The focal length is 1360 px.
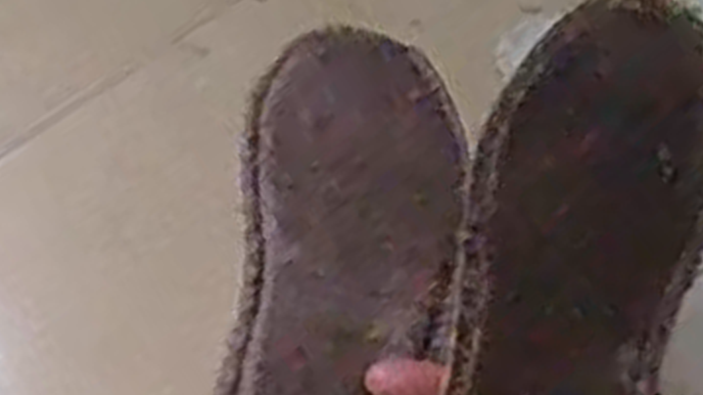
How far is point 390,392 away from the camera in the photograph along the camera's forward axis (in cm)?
40.7

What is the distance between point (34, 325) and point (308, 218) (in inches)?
14.13

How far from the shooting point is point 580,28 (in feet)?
1.60

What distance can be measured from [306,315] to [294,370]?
0.02 metres

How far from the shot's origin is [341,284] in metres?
0.43

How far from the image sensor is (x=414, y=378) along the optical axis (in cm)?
40.9

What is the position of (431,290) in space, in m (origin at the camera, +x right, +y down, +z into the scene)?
(0.025, 0.029, 0.427)

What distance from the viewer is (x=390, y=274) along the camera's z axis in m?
0.43

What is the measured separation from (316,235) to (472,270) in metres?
0.05

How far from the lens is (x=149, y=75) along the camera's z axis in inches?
33.22

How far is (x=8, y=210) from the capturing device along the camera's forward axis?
0.80m

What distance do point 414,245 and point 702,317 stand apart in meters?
0.20

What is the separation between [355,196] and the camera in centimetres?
45.6

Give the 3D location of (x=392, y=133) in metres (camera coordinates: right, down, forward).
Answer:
(0.015, -0.022, 0.480)

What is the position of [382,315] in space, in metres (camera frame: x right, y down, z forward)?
(0.010, 0.037, 0.422)

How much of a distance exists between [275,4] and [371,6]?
0.06m

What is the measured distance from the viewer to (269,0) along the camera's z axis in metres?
0.87
